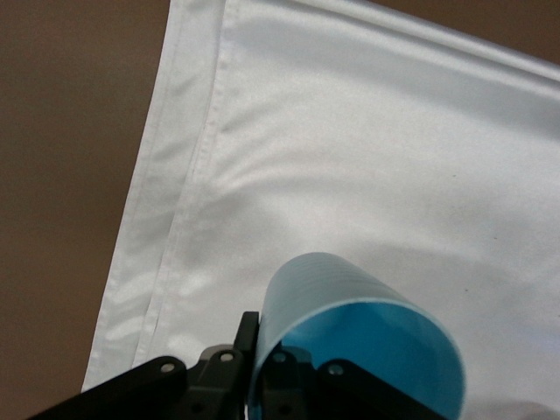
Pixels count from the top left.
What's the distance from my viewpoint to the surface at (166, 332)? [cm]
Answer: 30.1
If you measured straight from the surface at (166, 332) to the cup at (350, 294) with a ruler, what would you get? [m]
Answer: 0.232
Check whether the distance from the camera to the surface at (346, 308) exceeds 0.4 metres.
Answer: No
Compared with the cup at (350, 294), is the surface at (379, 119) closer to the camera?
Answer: No
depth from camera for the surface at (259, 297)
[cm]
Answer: 28.8
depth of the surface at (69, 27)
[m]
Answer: 0.257
